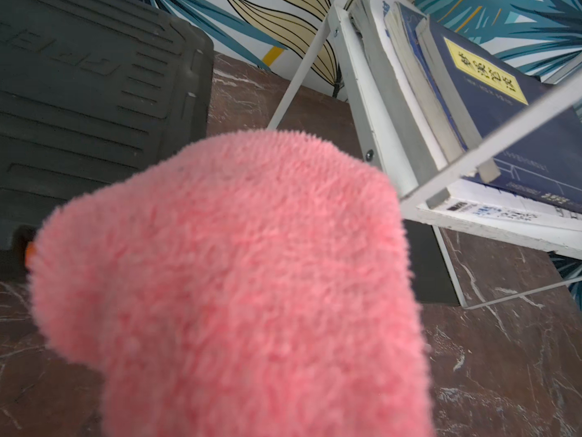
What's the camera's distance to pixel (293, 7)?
about 40.6 centimetres

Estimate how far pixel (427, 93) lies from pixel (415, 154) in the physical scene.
about 4.2 centimetres

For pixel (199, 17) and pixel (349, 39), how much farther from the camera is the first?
about 19.0 centimetres

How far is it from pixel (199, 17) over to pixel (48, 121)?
about 31.0 centimetres

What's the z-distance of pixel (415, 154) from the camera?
about 16.2 centimetres

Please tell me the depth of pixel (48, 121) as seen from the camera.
about 17.8 centimetres

